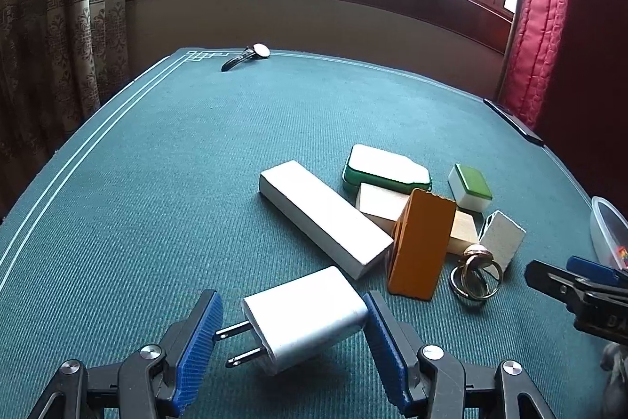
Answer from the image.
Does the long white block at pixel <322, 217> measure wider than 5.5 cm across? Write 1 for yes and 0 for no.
0
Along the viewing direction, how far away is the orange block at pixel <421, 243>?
15.2 cm
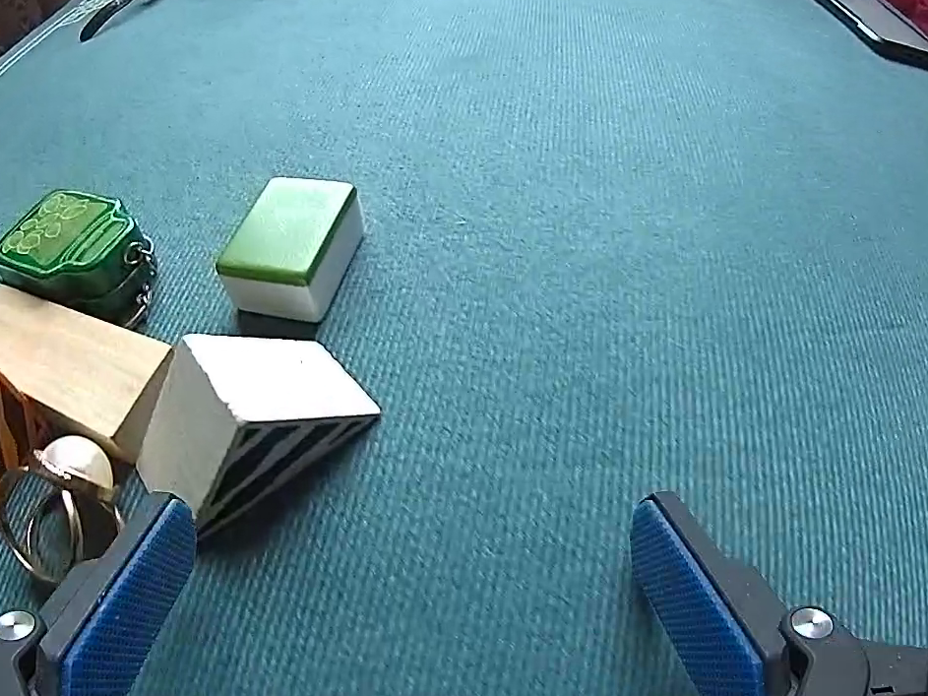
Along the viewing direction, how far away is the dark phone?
29.0 cm
